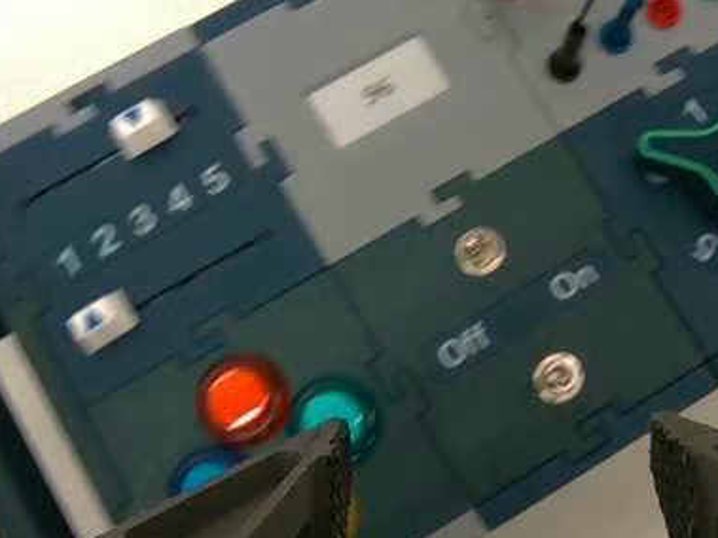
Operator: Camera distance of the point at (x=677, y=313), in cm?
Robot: roughly 28.8 cm
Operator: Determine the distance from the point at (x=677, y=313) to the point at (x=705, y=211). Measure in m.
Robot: roughly 0.040 m
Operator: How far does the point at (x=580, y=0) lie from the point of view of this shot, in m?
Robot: roughly 0.317 m
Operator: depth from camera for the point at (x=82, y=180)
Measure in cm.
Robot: roughly 31.6 cm
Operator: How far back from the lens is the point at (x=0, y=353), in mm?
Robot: roughly 394 mm
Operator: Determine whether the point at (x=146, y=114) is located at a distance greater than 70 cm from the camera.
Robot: no
